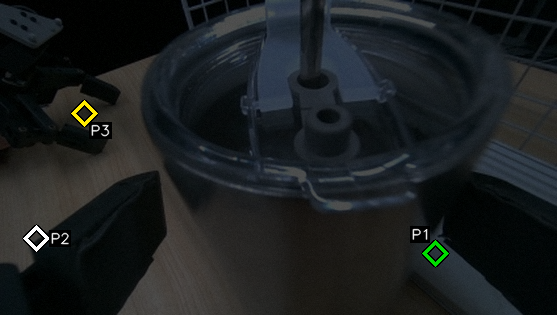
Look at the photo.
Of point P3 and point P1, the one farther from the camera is point P3.
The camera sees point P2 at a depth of 23.2 cm.
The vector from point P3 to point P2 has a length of 17.6 cm.
